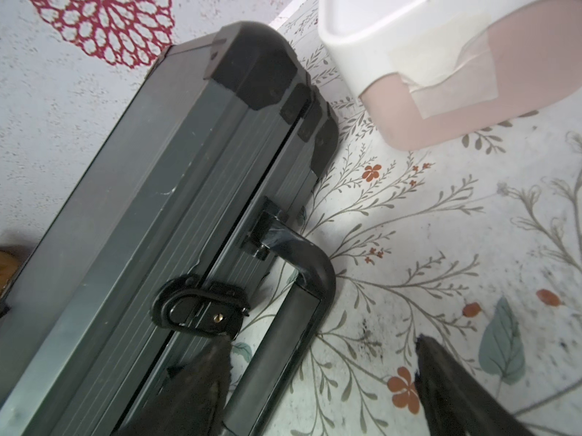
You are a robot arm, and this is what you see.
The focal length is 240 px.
(1) How far off are the gripper fingertips from the handle located at 279,355?
(1) 0.130 m (2) 0.071 m (3) 0.039 m
Solution: 2
